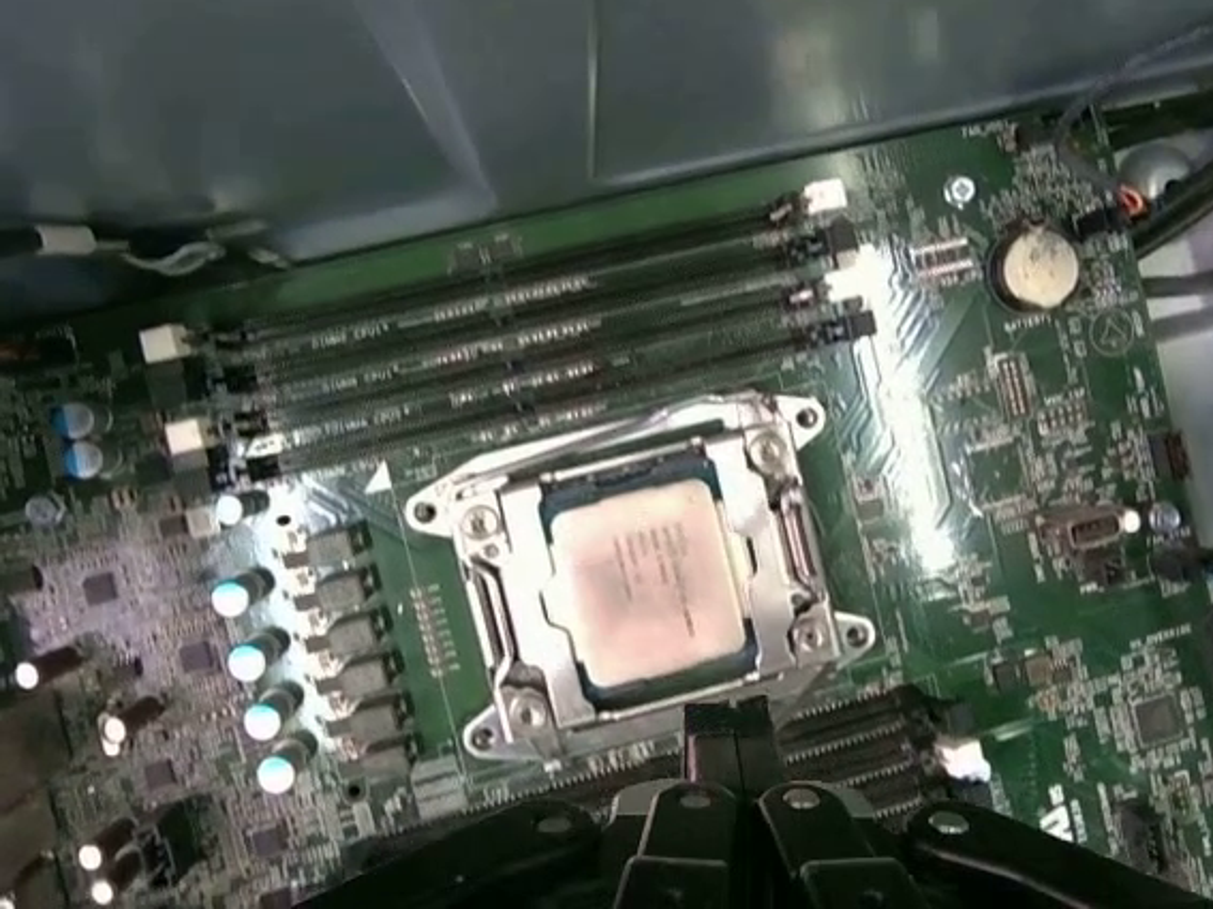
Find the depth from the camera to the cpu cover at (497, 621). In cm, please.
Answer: 19.8 cm
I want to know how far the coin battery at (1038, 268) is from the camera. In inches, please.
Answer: 8.3 in
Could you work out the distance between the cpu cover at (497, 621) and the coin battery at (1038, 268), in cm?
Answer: 15.7 cm
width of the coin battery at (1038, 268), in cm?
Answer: 2.3 cm
